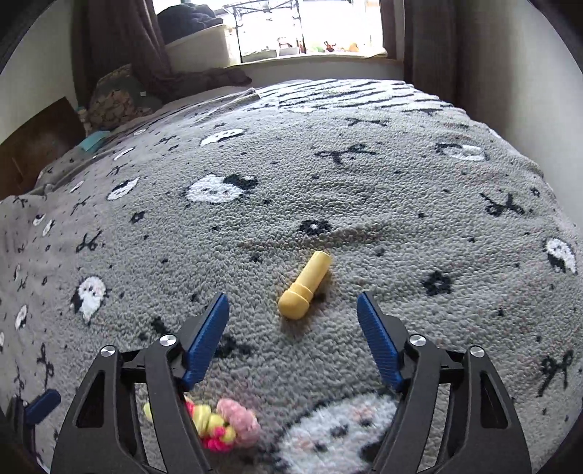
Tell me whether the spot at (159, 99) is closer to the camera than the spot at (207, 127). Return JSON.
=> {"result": false}
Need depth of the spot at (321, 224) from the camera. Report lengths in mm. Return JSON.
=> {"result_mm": 211}
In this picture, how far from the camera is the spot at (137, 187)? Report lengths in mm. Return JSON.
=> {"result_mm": 337}
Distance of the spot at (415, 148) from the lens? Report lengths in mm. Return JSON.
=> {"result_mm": 284}
